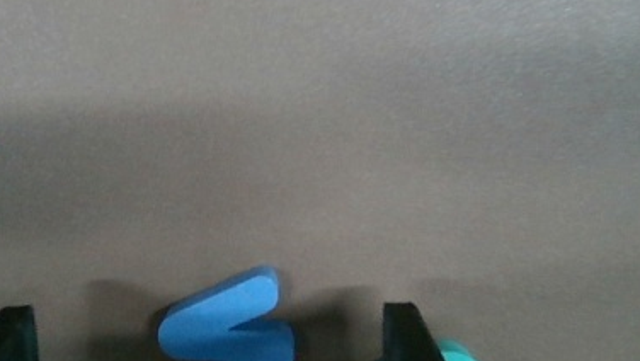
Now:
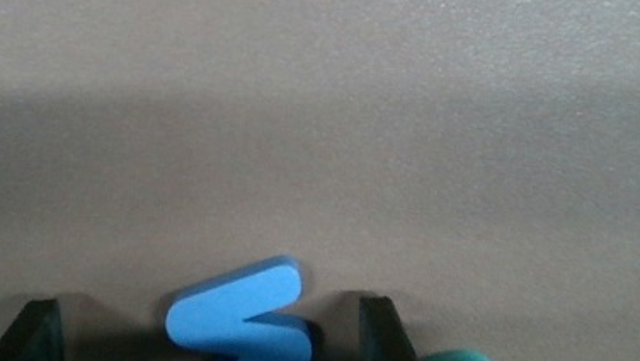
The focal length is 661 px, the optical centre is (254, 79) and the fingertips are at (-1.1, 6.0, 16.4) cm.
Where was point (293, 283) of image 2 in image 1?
[271, 292]
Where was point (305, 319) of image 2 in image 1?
[291, 320]
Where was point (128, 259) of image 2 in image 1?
[119, 261]
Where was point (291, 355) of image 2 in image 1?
[276, 357]
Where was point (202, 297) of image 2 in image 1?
[189, 309]
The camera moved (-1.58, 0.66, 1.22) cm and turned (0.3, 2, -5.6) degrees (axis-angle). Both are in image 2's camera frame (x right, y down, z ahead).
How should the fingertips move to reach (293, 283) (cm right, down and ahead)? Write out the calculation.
In image 1: (271, 292)
Lens distortion: small
Without the rotation = (271, 292) rotated by (-0.3, -2, 5.6) degrees = (227, 295)
Shift in x = 227 - 293 = -66 px
Pixels from centre = 227 - 254 = -27 px
Depth = (focal length · move right - pixels from centre · move ahead) / shift = (661 · (-1.58) - (-27) · 1.22) / (-66) = (-1044.38 - (-32.94)) / (-66) = -1011.44 / (-66) = 15.3 cm
Right of the camera = (x - centre x) · depth / focal length = (293 - 254) · 15.3 / 661 = 0.9 cm
Down from the camera = (y - centre y) · depth / focal length = (283 - 79) · 15.3 / 661 = 4.7 cm
Offset = (right, down, depth) - fingertips = (0.9, 4.7, 15.3) - (-1.1, 6.0, 16.4) = (2.0, -1.3, -1.1) cm
Between the fingers? maybe
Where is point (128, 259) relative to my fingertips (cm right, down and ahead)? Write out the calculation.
In image 1: (119, 261)
Lens distortion: small
Without the rotation = (119, 261) rotated by (-0.3, -2, 5.6) degrees = (77, 251)
Shift in x = 77 - 128 = -51 px
Pixels from centre = 77 - 254 = -177 px
Depth = (focal length · move right - pixels from centre · move ahead) / shift = (661 · (-1.58) - (-177) · 1.22) / (-51) = (-1044.38 - (-215.94)) / (-51) = -828.44 / (-51) = 16.2 cm
Right of the camera = (x - centre x) · depth / focal length = (128 - 254) · 16.2 / 661 = -3.1 cm
Down from the camera = (y - centre y) · depth / focal length = (259 - 79) · 16.2 / 661 = 4.4 cm
Offset = (right, down, depth) - fingertips = (-3.1, 4.4, 16.2) - (-1.1, 6.0, 16.4) = (-2.0, -1.6, -0.2) cm
Between the fingers? maybe
